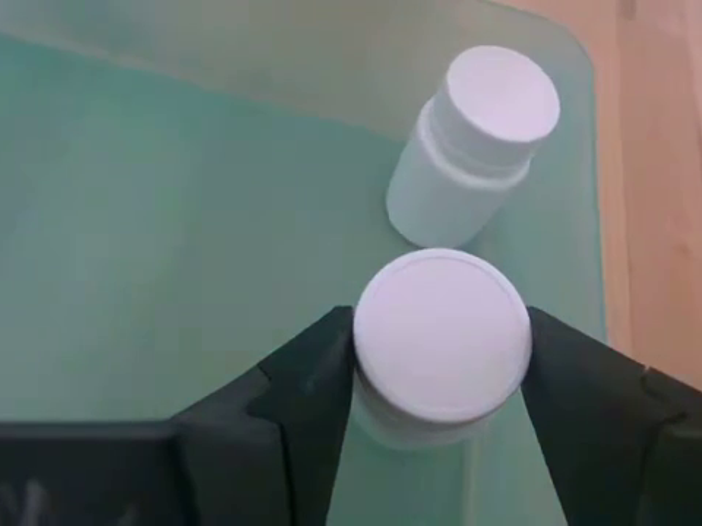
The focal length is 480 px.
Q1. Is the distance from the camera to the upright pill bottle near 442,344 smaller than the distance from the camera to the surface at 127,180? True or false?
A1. true

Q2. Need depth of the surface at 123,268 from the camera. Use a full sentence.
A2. The surface at 123,268 is at a depth of 6.7 inches.

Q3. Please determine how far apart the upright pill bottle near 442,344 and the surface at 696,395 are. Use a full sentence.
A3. The upright pill bottle near 442,344 and the surface at 696,395 sit about 1.7 inches from each other.

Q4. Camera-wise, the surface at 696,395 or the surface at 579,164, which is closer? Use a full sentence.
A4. For the surface at 696,395 versus the surface at 579,164, closer to the camera is the surface at 696,395.

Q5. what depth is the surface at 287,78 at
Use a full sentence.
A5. The surface at 287,78 is at a depth of 8.3 inches.

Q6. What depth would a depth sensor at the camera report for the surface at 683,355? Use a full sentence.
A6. The camera sees the surface at 683,355 at a depth of 7.4 inches.

